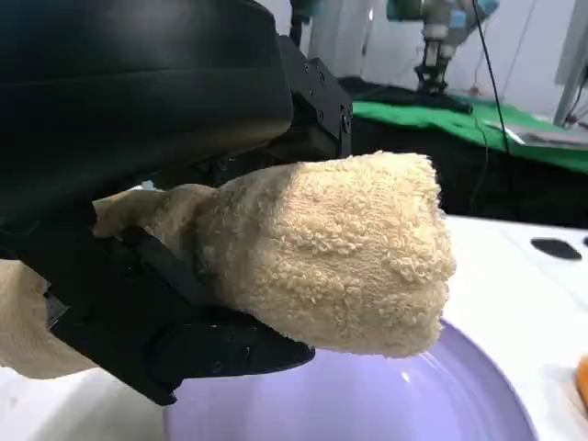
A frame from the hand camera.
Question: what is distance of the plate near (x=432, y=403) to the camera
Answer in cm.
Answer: From the lens, the plate near (x=432, y=403) is about 22.2 centimeters away.

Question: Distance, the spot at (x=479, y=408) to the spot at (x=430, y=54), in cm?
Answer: The spot at (x=430, y=54) lies at a distance from the spot at (x=479, y=408) of about 120.2 centimeters.

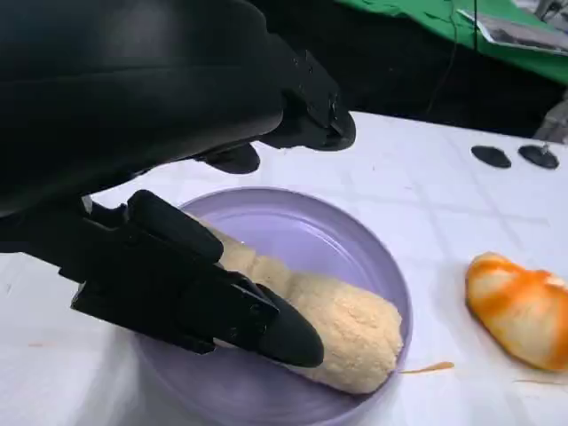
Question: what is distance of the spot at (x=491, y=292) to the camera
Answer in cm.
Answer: From the lens, the spot at (x=491, y=292) is about 27.5 centimeters away.

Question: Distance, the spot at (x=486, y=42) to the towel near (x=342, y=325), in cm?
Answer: The towel near (x=342, y=325) lies at a distance from the spot at (x=486, y=42) of about 74.3 centimeters.

